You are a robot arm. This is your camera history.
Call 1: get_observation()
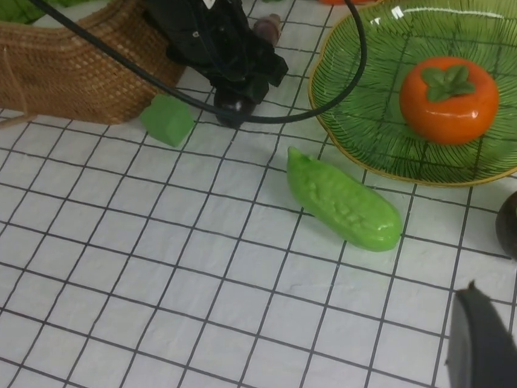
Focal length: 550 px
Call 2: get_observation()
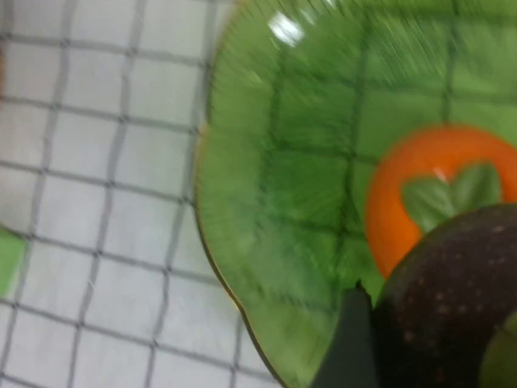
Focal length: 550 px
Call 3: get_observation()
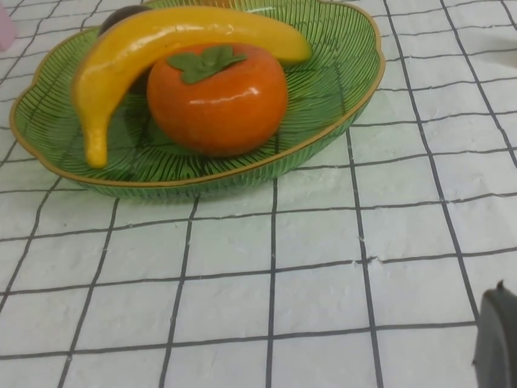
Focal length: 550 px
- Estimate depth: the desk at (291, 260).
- 287 millimeters
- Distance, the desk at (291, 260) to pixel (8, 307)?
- 150 millimeters
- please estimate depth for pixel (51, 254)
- 322 millimeters
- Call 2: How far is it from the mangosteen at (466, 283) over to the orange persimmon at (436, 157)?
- 152 millimeters
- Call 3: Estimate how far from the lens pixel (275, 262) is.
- 289 millimeters
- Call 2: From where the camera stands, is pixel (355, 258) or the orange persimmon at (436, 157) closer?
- the orange persimmon at (436, 157)
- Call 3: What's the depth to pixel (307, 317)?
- 260 millimeters
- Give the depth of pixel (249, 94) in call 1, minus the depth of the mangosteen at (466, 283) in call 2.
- 414 millimeters
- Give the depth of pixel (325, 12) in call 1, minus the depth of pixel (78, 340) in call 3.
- 368 millimeters
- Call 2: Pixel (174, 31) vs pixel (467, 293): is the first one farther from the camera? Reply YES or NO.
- YES
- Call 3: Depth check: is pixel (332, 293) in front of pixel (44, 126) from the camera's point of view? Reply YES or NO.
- YES
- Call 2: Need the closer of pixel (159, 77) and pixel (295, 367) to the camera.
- pixel (295, 367)
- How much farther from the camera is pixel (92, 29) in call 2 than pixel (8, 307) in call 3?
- 77 millimeters
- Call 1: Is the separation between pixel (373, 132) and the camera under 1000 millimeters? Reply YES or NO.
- YES
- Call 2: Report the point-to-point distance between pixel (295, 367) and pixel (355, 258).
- 68 millimeters
